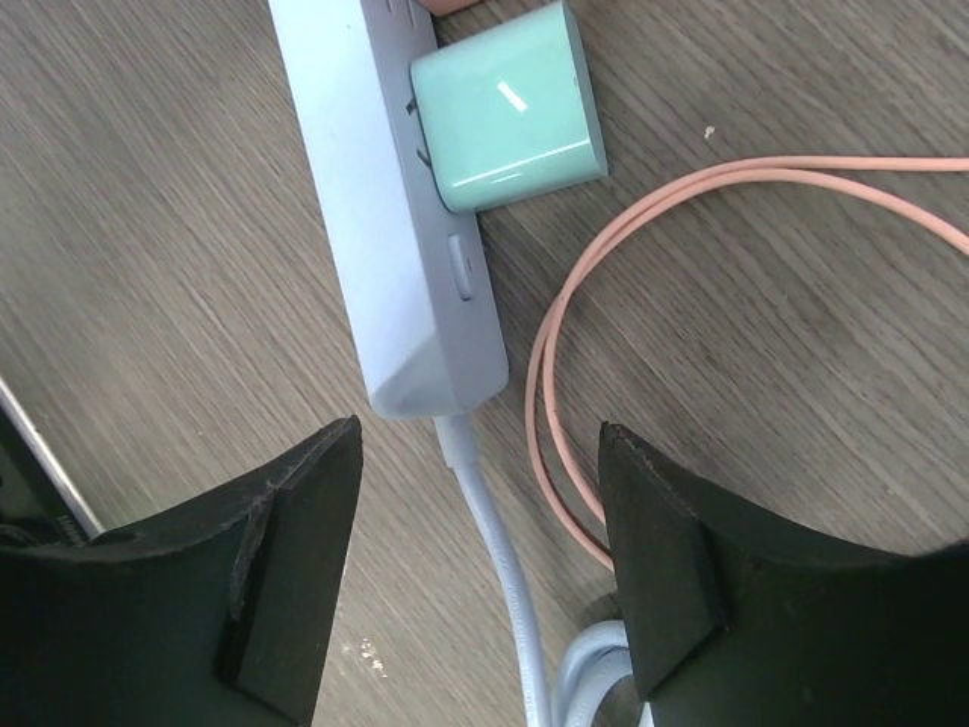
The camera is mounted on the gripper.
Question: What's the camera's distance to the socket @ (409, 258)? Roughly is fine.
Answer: About 14 centimeters

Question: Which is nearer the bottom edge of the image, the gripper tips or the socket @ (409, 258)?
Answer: The gripper tips

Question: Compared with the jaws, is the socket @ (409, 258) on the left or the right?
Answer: Left

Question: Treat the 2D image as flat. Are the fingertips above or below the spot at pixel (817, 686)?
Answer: Above

